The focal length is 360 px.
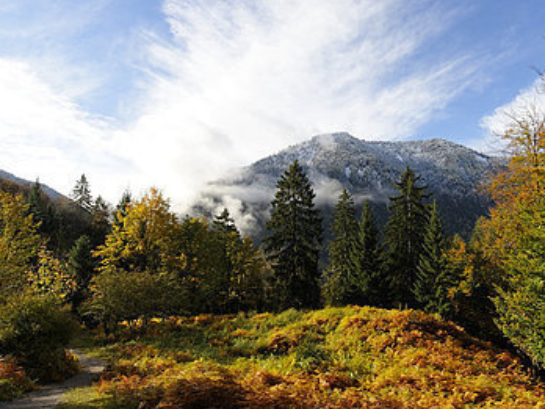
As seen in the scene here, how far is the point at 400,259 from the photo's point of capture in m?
38.9

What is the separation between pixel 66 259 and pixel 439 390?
5351 centimetres

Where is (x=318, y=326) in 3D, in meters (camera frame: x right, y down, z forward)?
(2.65, 6.50, 19.53)

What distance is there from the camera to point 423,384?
11.4m

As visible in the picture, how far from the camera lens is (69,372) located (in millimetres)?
18358

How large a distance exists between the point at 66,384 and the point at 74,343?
48.9ft

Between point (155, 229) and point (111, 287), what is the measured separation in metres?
7.39

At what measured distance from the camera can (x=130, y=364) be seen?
18.3m

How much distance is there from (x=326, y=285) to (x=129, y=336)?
32.8 metres

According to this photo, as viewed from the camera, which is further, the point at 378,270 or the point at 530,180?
the point at 378,270

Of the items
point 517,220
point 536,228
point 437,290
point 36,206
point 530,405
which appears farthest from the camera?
point 36,206

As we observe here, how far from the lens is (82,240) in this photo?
163 ft

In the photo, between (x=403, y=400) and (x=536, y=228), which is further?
(x=536, y=228)

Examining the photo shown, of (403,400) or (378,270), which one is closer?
(403,400)

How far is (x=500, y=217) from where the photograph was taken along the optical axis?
18.2 meters

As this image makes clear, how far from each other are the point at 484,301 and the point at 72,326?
32480 millimetres

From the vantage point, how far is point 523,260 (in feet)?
42.9

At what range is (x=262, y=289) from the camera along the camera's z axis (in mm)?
48722

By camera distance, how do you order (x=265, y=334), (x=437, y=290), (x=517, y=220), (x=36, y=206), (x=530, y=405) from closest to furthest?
(x=530, y=405) → (x=517, y=220) → (x=265, y=334) → (x=437, y=290) → (x=36, y=206)

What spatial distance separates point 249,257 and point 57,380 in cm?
2960

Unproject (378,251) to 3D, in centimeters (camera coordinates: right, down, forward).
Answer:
(1208, 519, 3939)

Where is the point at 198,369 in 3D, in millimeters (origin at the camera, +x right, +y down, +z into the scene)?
(-2326, 5408, 12630)

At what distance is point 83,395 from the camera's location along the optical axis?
45.1ft
